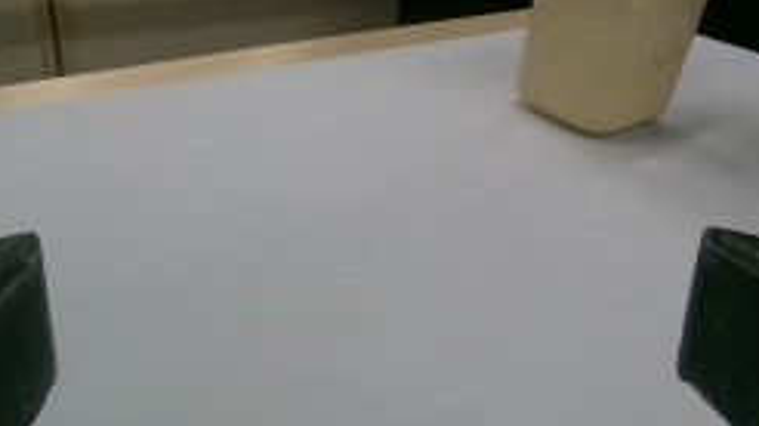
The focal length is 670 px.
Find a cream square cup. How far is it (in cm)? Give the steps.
Position in the image: (618, 4)
Edges: (532, 14), (685, 53)
Apparent span = sqrt((685 - 532)^2 + (53 - 14)^2) = 158 px
Physical span ≈ 9.6 cm
Depth = focal length * physical span / apparent span = 670 * 9.6 / 158 = 40.7 cm
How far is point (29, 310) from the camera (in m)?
0.085
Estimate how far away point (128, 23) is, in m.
1.565
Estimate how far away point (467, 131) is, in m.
0.430
